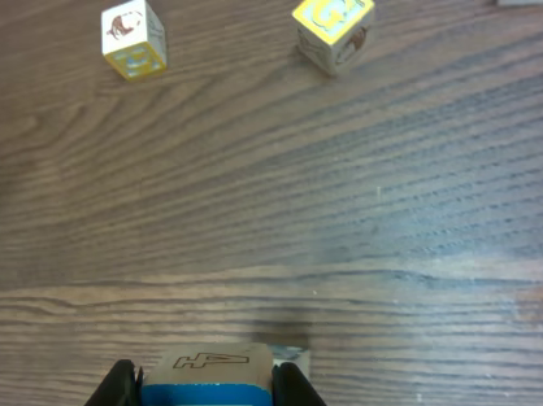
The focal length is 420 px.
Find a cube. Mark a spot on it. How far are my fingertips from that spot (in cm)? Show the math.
Where the fingertips would meet: pixel (219, 386), depth ~ 9.5 cm
Cube: pixel (335, 21), depth ~ 20.5 cm
Ahead = object depth - fingertip depth = 20.5 - 9.5 = 11.0 cm
Right of the fingertips ~ 5.7 cm
Down from the fingertips ~ -13.8 cm
Total distance = sqrt(ahead**2 + right**2 + down**2) = sqrt(11.0**2 + 5.7**2 + (-13.8)**2) = 18.5 cm
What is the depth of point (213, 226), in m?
0.236
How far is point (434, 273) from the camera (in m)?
0.197
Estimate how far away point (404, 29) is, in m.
0.227
